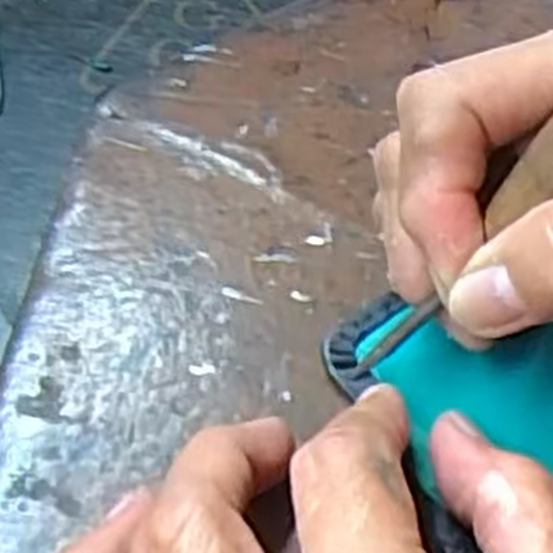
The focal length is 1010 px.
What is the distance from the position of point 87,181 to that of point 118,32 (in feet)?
0.31

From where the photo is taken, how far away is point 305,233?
0.28 metres

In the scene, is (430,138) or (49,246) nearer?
(430,138)

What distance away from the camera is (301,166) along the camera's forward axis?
29.5 centimetres

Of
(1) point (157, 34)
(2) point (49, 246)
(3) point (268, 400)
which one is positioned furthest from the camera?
(1) point (157, 34)

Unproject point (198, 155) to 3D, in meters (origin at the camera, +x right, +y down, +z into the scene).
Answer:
(-0.022, -0.036, 0.298)

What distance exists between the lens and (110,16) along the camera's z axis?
1.211ft

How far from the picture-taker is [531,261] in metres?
0.19

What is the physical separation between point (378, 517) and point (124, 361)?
0.10 metres

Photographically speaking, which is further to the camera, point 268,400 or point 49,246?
point 49,246

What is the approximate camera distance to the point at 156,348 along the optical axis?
0.25 metres

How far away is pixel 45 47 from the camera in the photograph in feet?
1.17

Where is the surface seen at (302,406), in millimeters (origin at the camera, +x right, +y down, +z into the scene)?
(7, 30, 244)

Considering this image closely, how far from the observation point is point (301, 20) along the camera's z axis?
33.9 cm

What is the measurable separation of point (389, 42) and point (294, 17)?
0.03 meters

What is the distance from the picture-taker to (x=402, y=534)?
6.83 inches

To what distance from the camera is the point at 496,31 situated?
0.34 metres

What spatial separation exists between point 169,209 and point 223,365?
5.6 centimetres

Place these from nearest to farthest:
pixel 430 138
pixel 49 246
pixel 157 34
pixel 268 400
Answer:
pixel 430 138 < pixel 268 400 < pixel 49 246 < pixel 157 34

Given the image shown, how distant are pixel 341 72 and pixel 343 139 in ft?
0.11

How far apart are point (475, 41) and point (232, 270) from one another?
0.13 metres

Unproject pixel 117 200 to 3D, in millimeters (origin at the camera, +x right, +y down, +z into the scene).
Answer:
(-43, -22, 286)
